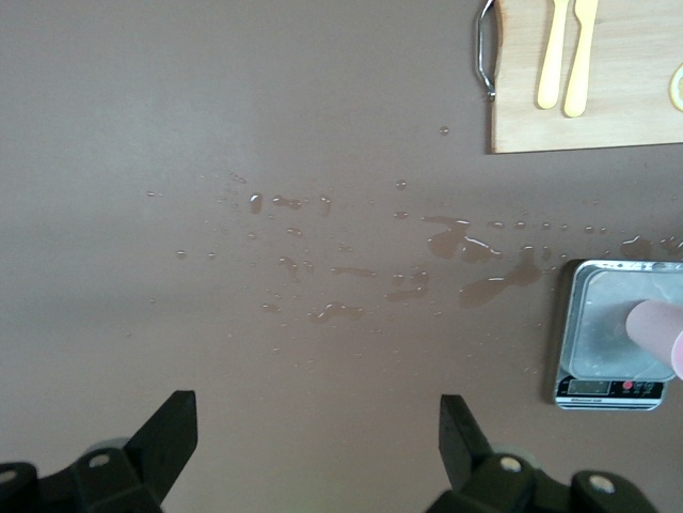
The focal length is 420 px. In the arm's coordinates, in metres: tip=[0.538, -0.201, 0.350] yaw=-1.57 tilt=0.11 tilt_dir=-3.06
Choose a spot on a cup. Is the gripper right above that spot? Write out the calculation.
Cup: at (656, 335)
Going straight down, the gripper lands at: (333, 255)
Offset right in the picture ~ 0.347 m
Offset up in the picture ~ -0.079 m
Picture right, in the arm's axes = (cos(yaw), sin(yaw)) = (cos(-1.57), sin(-1.57)) = (0.001, -1.000)
Picture up, in the arm's axes = (-sin(yaw), cos(yaw)) = (1.000, 0.001)
Move = offset right * picture right + offset up * picture up = 0.347 * (0.001, -1.000) + (-0.079) * (1.000, 0.001) = (-0.079, -0.347) m
Target = tip + move = (0.538, -0.201) + (-0.079, -0.347) = (0.459, -0.548) m
Distance to move = sqrt((-0.079)**2 + (-0.347)**2) = 0.356 m
Lined up (within 0.02 m)? 0.356 >= 0.02, so no
